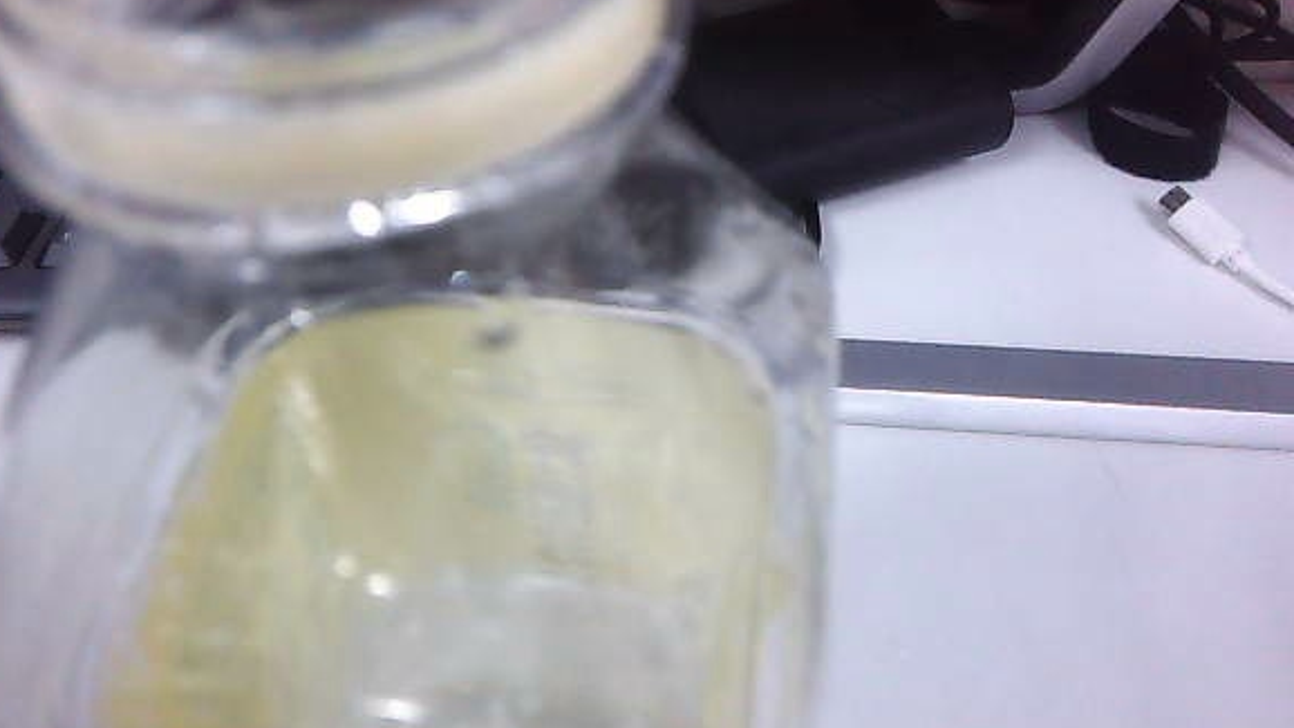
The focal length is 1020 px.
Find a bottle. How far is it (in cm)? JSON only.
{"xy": [370, 196], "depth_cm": 26.1}
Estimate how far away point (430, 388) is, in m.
0.23
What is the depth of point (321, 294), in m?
0.24
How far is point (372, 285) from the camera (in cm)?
24.0
